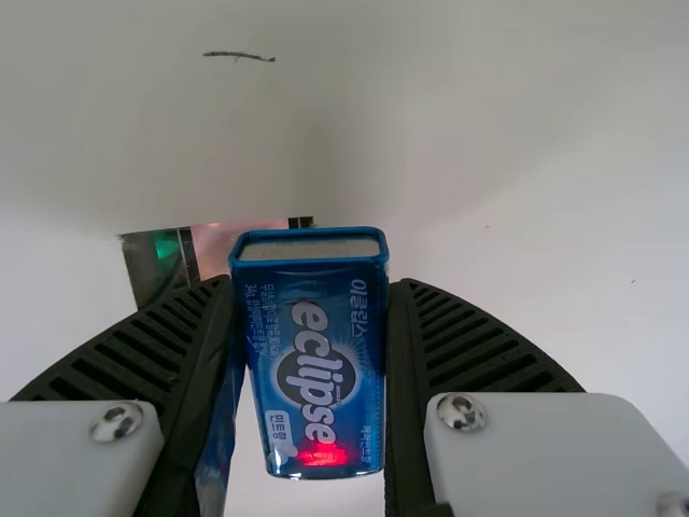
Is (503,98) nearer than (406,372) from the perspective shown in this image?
No

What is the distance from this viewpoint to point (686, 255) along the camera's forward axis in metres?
0.17

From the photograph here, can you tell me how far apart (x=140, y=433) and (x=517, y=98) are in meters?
0.15

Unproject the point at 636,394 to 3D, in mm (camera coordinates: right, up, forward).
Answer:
(135, -66, 193)

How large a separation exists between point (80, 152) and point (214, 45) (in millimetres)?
55

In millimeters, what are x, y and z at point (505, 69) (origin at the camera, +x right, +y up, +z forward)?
(54, 62, 141)

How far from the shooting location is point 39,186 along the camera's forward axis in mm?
136

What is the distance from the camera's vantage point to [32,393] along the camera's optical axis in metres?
0.07

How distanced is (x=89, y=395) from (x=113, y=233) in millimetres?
82

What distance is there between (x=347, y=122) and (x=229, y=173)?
0.142 feet

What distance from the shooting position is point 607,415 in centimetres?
6.5

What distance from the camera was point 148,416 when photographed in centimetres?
6.7

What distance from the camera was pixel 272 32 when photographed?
0.13 metres

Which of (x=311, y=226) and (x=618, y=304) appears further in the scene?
(x=618, y=304)

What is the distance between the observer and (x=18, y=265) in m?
0.14

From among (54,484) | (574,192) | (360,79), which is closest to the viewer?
(54,484)

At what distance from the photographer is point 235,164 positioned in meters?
0.14

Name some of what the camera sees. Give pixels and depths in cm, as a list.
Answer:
- box (317,376): 11.6 cm
